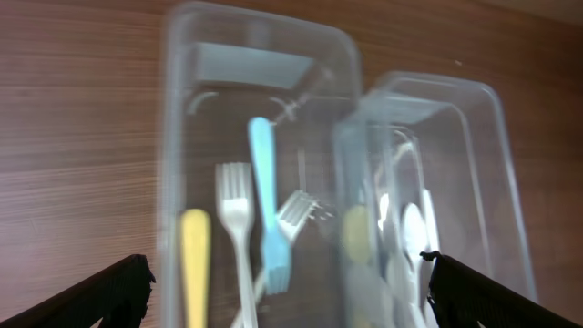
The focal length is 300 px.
> Alignment to the container at (260, 64), two components please: lateral and vertical. Use a full sentence.
To aim the arm at the container at (260, 64), jog it 2.7 cm to the left and 3.9 cm up.
> Robot, how far forward along the tool axis is the container at (260, 64) from your fingertips? Use a full sentence.
The forward distance from the fingertips along the gripper's pointing direction to the container at (260, 64) is 19.1 cm.
> To center the gripper on the yellow spoon at (195, 232), go left or right? Use a full sentence.
To grasp the yellow spoon at (195, 232), the jaws have to slide left.
> By how much should the gripper move forward to bring its tips level with the yellow spoon at (195, 232)? Use a full sentence.
The forward distance from the fingertips along the gripper's pointing direction to the yellow spoon at (195, 232) is 12.2 cm.
> Looking at this frame, how far are the fingertips from the white plastic fork at (294, 212)? Use a full sentence.
The white plastic fork at (294, 212) lies roughly 19.0 cm from the fingertips.
